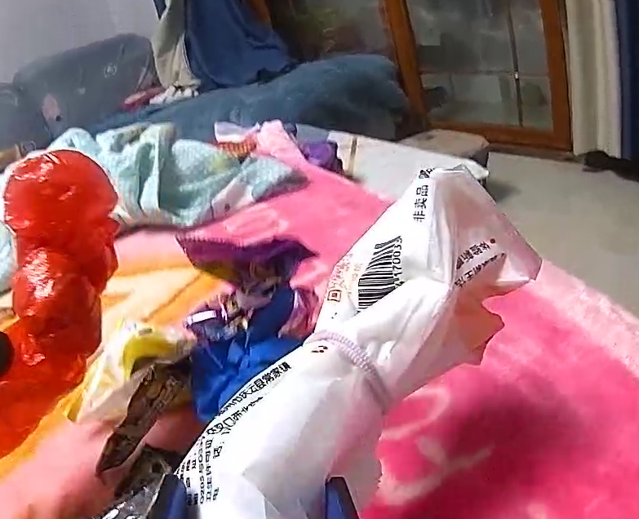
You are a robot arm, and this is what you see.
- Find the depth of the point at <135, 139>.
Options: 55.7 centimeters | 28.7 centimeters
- 55.7 centimeters
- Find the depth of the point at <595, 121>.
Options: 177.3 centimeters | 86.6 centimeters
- 177.3 centimeters
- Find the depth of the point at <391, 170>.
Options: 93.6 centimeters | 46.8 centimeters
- 93.6 centimeters
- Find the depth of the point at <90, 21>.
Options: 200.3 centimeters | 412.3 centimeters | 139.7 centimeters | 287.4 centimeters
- 287.4 centimeters
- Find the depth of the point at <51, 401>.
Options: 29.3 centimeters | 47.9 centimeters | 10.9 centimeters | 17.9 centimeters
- 17.9 centimeters
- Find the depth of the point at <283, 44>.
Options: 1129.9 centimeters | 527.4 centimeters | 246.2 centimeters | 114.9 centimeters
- 246.2 centimeters
